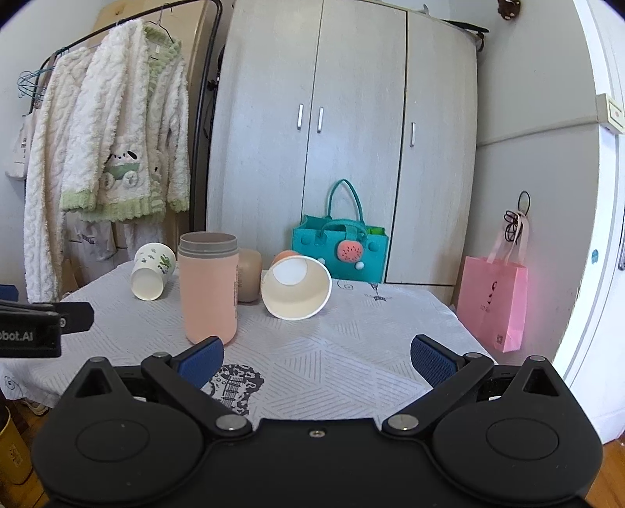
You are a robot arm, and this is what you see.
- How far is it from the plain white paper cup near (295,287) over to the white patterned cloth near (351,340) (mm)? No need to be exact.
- About 99 millimeters.
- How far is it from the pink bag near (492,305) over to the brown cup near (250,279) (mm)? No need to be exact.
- About 760 millimeters.
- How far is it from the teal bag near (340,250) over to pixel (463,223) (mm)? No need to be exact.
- About 607 millimeters.
